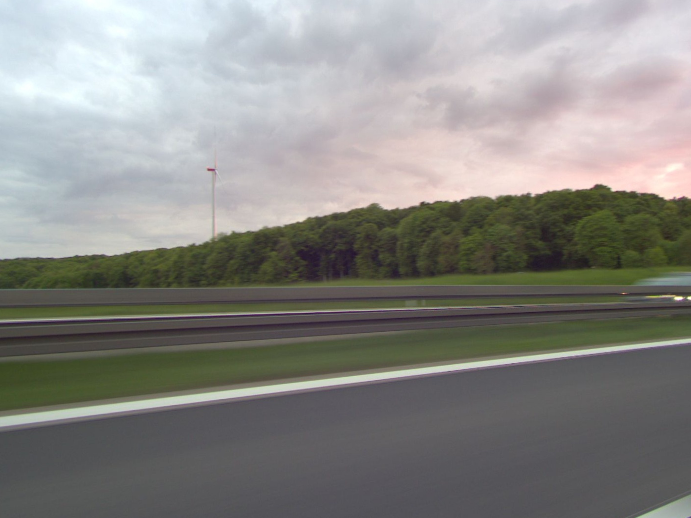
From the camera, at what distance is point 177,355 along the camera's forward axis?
744 cm

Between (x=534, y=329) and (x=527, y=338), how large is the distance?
103 centimetres

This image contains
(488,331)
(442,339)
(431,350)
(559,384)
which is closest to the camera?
(559,384)

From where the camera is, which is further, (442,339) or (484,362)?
(442,339)

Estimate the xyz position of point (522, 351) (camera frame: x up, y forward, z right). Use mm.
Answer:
(-1594, 8693, 3169)

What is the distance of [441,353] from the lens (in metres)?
8.11

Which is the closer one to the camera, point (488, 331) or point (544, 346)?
point (544, 346)

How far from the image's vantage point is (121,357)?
7313mm

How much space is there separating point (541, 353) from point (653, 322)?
623 cm

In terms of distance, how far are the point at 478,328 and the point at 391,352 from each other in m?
2.62

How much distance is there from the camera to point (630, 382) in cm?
657

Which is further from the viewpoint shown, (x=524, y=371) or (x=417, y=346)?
(x=417, y=346)

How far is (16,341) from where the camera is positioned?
17.6 ft

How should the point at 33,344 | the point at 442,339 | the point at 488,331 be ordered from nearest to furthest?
the point at 33,344 → the point at 442,339 → the point at 488,331

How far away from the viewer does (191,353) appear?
23.3ft

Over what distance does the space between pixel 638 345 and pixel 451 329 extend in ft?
12.6

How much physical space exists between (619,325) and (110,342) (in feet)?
37.9

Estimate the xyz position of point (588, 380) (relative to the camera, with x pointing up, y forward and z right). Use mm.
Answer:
(-1593, 6597, 3304)

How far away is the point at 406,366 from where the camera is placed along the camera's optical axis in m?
7.28

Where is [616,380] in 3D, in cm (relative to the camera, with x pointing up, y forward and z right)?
(-160, 665, 371)

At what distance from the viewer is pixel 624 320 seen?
12031 millimetres

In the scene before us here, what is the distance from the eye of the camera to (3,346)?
5219 millimetres

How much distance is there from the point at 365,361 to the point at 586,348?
470cm
